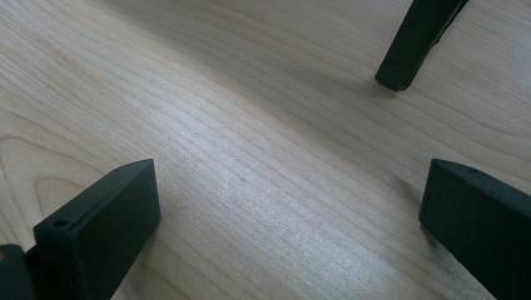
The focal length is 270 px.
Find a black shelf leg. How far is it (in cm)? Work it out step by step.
Pixel: (413, 43)
Opposite edges: (401, 26), (431, 47)
Size in the image = √((431 − 401)² + (47 − 26)²) = 37 px
True size ≈ 1.8 cm
Distance = focal length × true size / size in the image = 270 × 1.8 / 37 = 13.1 cm
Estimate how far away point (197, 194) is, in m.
0.13
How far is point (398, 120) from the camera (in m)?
0.15
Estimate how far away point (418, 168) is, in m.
0.14
